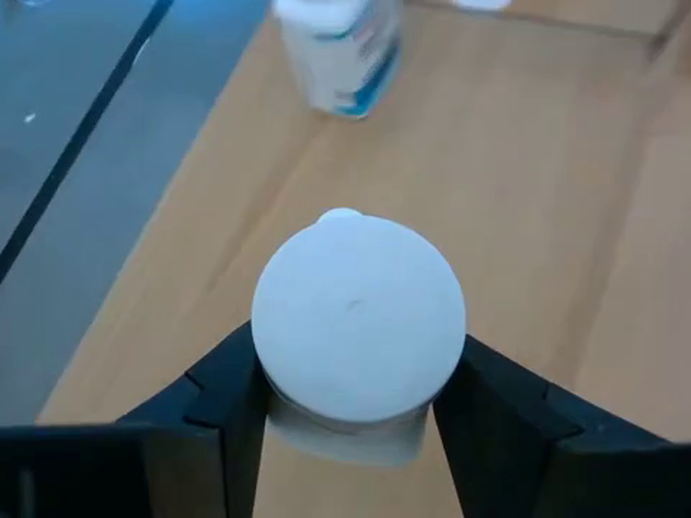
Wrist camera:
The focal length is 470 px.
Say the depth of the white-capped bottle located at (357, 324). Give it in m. Looks like 0.083 m.
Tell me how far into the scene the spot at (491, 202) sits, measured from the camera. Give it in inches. Depth: 8.1 in.
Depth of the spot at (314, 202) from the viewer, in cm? The camera is 22.0 cm from the spot at (314, 202).
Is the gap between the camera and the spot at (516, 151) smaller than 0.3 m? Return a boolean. True
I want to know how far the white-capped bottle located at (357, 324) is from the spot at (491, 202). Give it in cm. Best guess: 14.2 cm.
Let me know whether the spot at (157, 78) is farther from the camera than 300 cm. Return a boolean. False
